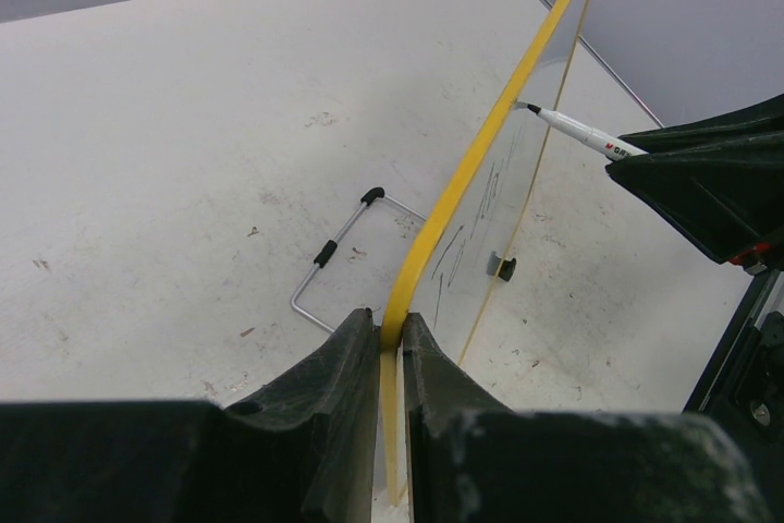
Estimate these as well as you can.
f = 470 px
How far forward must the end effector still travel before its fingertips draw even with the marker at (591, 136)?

13.0 cm.

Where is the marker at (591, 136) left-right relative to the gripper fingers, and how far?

10.2 cm to the right.

